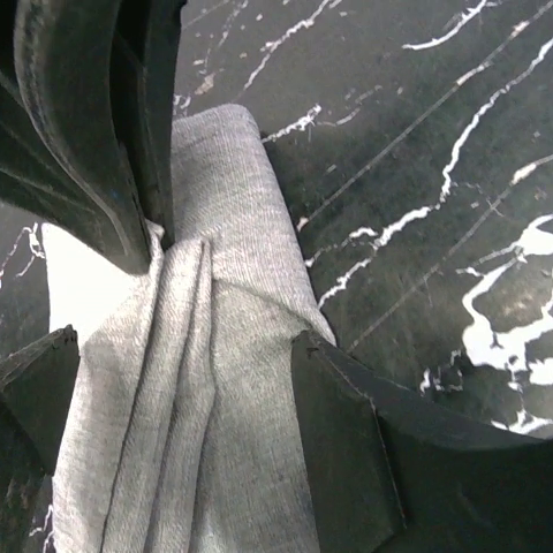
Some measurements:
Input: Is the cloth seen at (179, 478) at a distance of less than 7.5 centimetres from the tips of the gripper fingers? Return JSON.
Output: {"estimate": true}
